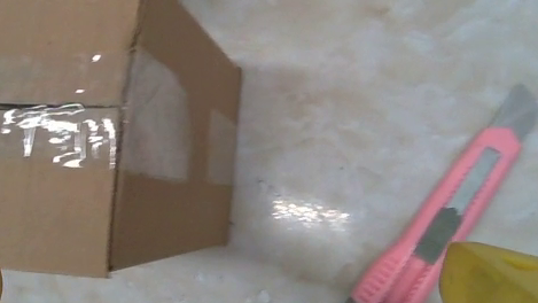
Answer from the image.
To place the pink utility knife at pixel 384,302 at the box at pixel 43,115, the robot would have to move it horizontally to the left in the image.
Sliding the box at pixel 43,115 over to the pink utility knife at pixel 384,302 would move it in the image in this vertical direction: down.
